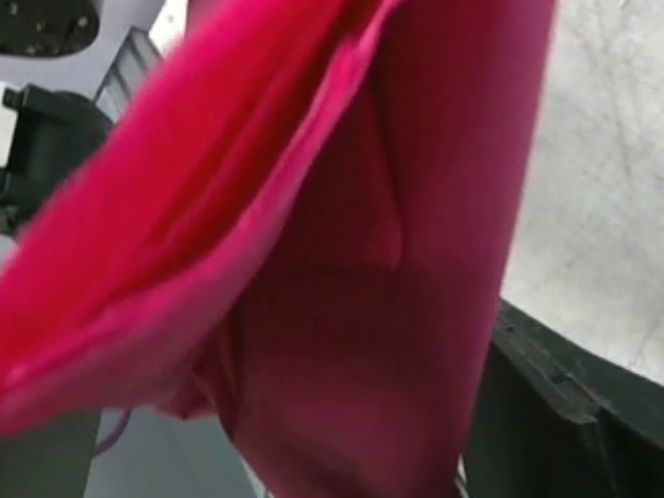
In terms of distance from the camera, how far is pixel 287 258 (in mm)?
75

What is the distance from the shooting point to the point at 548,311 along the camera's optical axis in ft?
1.020

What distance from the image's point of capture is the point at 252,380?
0.291ft

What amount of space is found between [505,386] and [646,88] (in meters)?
0.225

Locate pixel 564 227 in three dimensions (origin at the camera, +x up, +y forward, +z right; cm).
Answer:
(0.9, 31.5, 8.9)

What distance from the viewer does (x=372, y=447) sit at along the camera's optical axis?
0.093 m

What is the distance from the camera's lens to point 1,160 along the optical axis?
1.305 feet

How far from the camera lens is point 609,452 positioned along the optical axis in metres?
0.079

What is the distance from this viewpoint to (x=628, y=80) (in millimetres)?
309

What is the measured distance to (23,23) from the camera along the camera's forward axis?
248mm

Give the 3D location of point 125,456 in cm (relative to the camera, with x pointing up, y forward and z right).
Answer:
(-13.5, 52.7, -13.5)

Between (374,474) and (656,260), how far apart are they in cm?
21.6

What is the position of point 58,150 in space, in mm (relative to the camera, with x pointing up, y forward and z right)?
(53, 417, -146)

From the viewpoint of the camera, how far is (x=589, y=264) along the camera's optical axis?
0.994 feet
